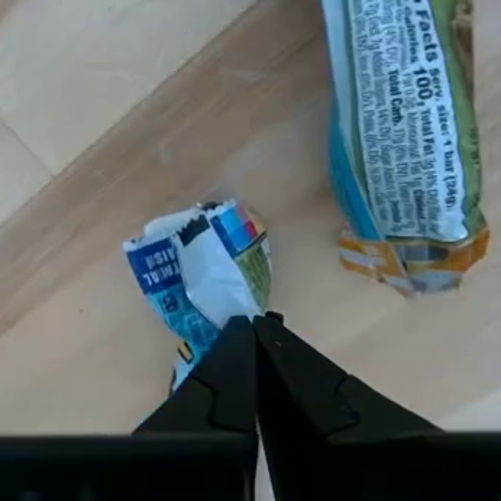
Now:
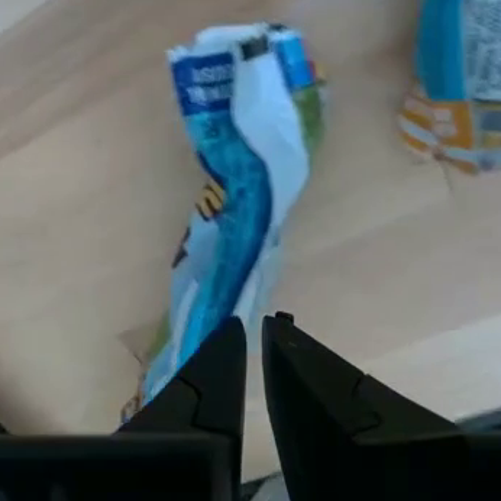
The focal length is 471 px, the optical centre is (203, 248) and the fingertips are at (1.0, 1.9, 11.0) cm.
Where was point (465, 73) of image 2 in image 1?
[377, 219]
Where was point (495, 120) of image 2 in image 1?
[415, 252]
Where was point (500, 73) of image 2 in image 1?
[406, 216]
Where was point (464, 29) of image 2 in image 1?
[363, 190]
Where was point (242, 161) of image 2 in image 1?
[200, 327]
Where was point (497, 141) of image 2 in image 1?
[424, 267]
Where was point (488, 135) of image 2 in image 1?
[414, 263]
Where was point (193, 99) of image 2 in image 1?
[149, 282]
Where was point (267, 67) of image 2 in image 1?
[208, 241]
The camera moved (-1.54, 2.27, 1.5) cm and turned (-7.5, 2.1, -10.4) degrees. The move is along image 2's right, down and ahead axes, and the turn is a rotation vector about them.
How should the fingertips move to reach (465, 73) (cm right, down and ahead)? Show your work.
Same point in image 1: (377, 219)
Lens distortion: small
Corrected for the turn = (377, 219) rotated by (7.5, -2.1, 10.4) degrees = (368, 188)
Disparity in y = 188 - 73 = 115 px
Pixels from centre = 188 - 248 = -60 px
Depth = (focal length · move down - pixels from centre · move ahead) / disparity = (471 · 2.27 - (-60) · 1.5) / 115 = (1069.17 - (-90)) / 115 = 1159.17 / 115 = 10.1 cm
Right of the camera = (x - centre x) · depth / focal length = (465 - 203) · 10.1 / 471 = 5.6 cm
Down from the camera = (y - centre y) · depth / focal length = (73 - 248) · 10.1 / 471 = -3.8 cm
Offset = (right, down, depth) - fingertips = (5.6, -3.8, 10.1) - (1.0, 1.9, 11.0) = (4.6, -5.7, -0.9) cm
Between the fingers? no
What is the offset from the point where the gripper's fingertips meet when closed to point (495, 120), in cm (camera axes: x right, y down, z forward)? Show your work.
Same point in image 1: (415, 252)
Lens distortion: small
Corrected for the turn = (415, 252) rotated by (7.5, -2.1, 10.4) degrees = (396, 227)
Disparity in y = 227 - 120 = 107 px
Pixels from centre = 227 - 248 = -21 px
Depth = (focal length · move down - pixels from centre · move ahead) / disparity = (471 · 2.27 - (-21) · 1.5) / 107 = (1069.17 - (-31.5)) / 107 = 1100.67 / 107 = 10.3 cm
Right of the camera = (x - centre x) · depth / focal length = (495 - 203) · 10.3 / 471 = 6.4 cm
Down from the camera = (y - centre y) · depth / focal length = (120 - 248) · 10.3 / 471 = -2.8 cm
Offset = (right, down, depth) - fingertips = (6.4, -2.8, 10.3) - (1.0, 1.9, 11.0) = (5.4, -4.7, -0.7) cm
Between the fingers? no
